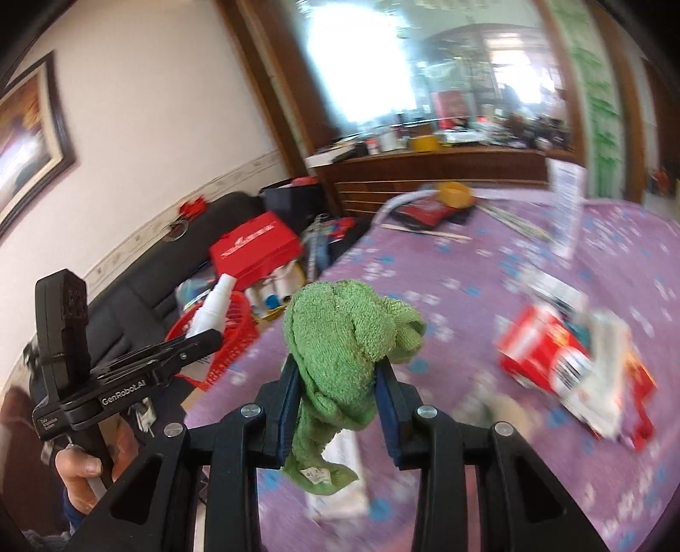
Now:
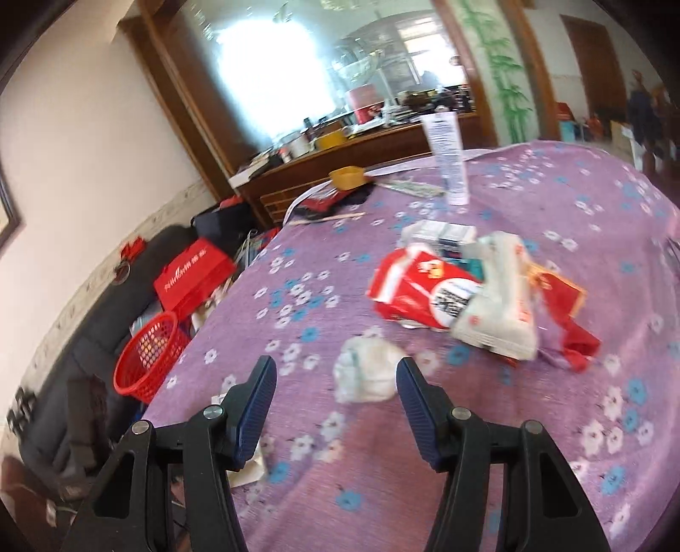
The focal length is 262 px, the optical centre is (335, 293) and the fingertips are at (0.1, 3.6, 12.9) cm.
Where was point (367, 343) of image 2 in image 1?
[494, 396]
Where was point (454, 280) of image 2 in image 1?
[572, 351]
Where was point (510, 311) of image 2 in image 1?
[611, 394]
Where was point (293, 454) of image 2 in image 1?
[394, 492]
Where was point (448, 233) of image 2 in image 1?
[565, 296]
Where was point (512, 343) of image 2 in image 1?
[604, 421]
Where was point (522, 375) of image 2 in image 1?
[599, 447]
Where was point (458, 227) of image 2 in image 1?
[571, 290]
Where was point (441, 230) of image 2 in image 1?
[558, 290]
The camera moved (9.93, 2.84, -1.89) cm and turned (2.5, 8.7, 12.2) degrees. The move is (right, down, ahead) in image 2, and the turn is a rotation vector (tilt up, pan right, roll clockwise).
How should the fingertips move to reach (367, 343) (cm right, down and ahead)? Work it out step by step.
Match in image 1: (494, 396)
Lens distortion: too large to triangulate
Estimated depth ≈ 19.9 cm
Right of the camera = (x − centre x) × depth ÷ focal length = (367 − 335) × 19.9 ÷ 262 = 2.4 cm
Down from the camera = (y − centre y) × depth ÷ focal length = (343 − 293) × 19.9 ÷ 262 = 3.8 cm
Offset = (right, down, depth) − fingertips = (2.4, 3.8, 19.9) − (0.1, 3.6, 12.9) = (2.3, 0.2, 7.0) cm
Would the fingertips close on that exact spot? no
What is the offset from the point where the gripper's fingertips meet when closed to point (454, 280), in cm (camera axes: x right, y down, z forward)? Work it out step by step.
Match in image 1: (572, 351)
Lens distortion: too large to triangulate
Estimated depth ≈ 21.7 cm
Right of the camera ≈ 10.7 cm
Down from the camera ≈ -1.2 cm
Offset = (right, down, depth) − fingertips = (10.7, -1.2, 21.7) − (0.1, 3.6, 12.9) = (10.6, -4.8, 8.8) cm
Would the fingertips close on that exact spot? no
